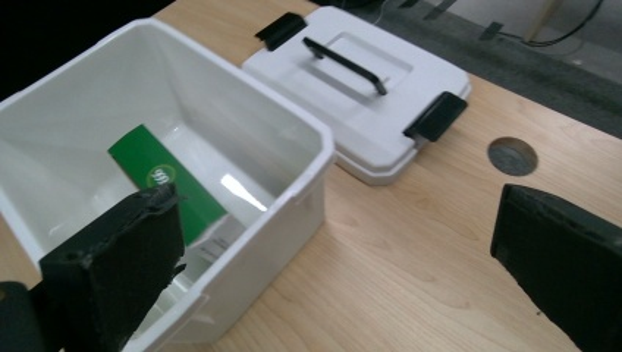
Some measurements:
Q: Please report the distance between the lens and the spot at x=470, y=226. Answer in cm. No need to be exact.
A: Approx. 30 centimeters.
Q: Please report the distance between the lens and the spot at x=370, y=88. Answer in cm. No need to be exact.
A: Approx. 36 centimeters.
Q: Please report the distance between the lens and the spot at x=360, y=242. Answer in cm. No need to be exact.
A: Approx. 30 centimeters.
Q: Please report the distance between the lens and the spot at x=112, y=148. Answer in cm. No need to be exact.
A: Approx. 20 centimeters.
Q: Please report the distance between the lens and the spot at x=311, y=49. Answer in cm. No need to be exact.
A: Approx. 39 centimeters.
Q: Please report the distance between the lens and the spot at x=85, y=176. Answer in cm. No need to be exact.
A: Approx. 33 centimeters.
